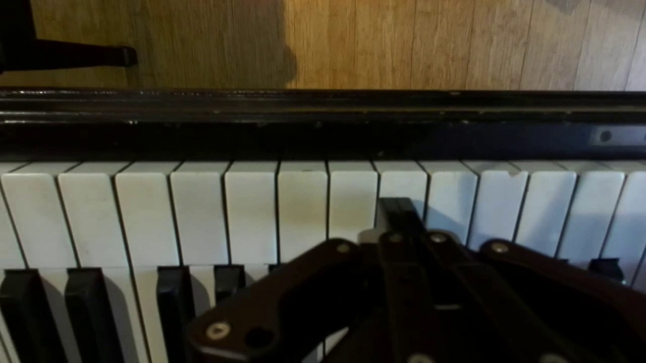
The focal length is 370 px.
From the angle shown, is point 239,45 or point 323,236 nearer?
point 323,236

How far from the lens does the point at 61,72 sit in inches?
33.10

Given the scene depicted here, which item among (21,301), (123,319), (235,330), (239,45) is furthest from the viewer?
(239,45)

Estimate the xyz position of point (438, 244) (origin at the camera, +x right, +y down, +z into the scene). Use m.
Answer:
(0.038, 0.021, 0.124)

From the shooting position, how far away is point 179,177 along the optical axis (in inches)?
6.43

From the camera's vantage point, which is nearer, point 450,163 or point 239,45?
point 450,163

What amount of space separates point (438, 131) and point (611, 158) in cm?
9.3

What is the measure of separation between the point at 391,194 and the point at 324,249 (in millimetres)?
64

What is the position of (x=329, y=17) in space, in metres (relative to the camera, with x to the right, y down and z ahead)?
(0.009, -0.373, 0.834)

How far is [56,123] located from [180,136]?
0.057 meters

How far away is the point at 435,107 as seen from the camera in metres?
0.199

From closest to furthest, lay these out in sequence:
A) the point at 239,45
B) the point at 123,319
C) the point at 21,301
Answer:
the point at 21,301, the point at 123,319, the point at 239,45

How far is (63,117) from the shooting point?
0.173m

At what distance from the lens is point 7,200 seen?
0.162m

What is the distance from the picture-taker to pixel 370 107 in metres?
0.199

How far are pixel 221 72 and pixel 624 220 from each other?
825 millimetres

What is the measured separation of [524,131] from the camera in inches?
7.27

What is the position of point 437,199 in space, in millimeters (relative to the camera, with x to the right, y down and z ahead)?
(53, 8, 173)

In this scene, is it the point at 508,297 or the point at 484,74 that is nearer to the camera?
the point at 508,297

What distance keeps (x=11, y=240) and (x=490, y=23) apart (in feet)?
3.114

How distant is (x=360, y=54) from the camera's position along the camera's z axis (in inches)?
33.92

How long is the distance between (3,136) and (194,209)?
0.097 m

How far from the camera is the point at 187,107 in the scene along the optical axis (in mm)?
190
